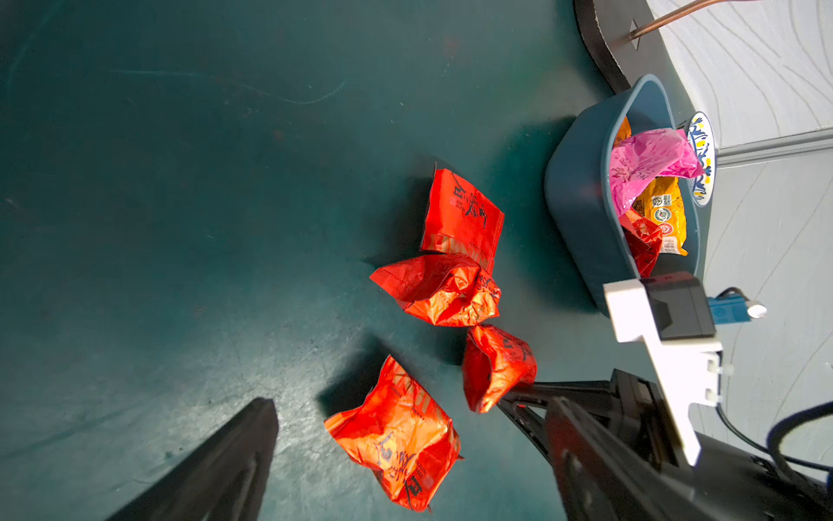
> Looking at the red packet at <397, 436>, how wide is it?
That'd be about 66 mm.
> How much distance separates the camera from the red tea bag at <444, 290>?
It's 172 mm away.
> how long is the red tea bag at <444, 290>
close to 72 mm
